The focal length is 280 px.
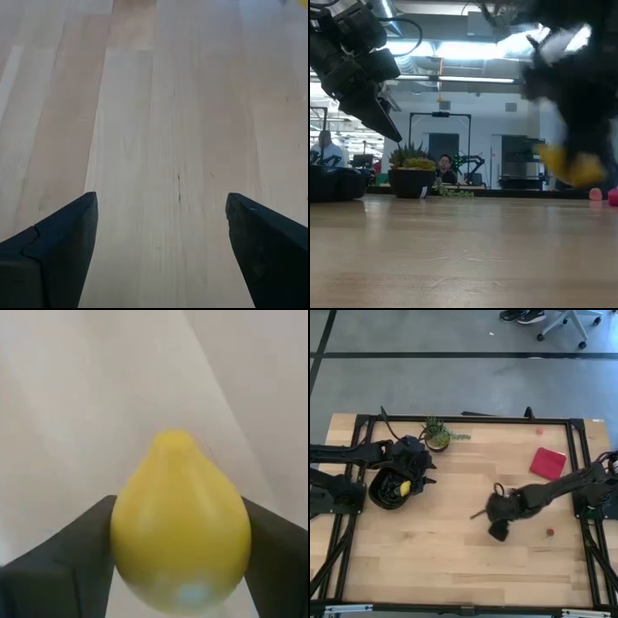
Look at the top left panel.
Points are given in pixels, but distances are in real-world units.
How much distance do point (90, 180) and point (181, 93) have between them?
0.116 m

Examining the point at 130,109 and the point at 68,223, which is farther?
the point at 130,109

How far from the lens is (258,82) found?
0.274 meters

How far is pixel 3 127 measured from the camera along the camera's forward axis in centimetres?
23.0

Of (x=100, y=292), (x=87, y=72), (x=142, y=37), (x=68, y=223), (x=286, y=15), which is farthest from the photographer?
(x=286, y=15)

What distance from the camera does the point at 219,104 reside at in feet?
0.849

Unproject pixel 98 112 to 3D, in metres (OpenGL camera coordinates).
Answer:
(-0.049, 0.037, -0.244)

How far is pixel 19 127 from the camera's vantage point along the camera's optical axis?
231 millimetres

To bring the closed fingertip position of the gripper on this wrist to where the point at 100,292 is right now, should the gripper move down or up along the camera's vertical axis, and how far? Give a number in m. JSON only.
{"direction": "down", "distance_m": 0.075}

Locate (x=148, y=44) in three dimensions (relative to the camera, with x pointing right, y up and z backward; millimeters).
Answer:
(-6, 112, -283)

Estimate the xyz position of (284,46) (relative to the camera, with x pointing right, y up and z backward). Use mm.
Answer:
(135, 112, -297)

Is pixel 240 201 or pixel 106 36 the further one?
pixel 106 36

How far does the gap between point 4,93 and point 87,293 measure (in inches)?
7.32

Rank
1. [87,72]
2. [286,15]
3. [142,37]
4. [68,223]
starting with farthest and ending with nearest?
[286,15] → [142,37] → [87,72] → [68,223]

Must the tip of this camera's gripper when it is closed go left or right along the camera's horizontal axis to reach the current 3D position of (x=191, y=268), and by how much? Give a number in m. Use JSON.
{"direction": "right", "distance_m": 0.023}

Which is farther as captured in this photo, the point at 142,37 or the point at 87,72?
the point at 142,37

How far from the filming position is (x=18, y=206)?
8.02 inches

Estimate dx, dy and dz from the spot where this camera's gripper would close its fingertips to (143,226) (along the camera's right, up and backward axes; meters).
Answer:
(-0.011, -0.034, -0.097)

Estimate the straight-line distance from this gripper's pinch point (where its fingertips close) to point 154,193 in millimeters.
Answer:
109

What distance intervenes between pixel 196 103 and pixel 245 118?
0.149 feet

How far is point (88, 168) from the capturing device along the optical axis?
221mm

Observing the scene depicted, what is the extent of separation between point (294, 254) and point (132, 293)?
14.8cm

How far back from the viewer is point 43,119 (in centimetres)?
23.6

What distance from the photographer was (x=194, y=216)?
21.3cm

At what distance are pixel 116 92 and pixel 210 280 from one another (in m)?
0.174

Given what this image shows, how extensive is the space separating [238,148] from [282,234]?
176 mm

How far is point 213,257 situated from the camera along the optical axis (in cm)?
20.2
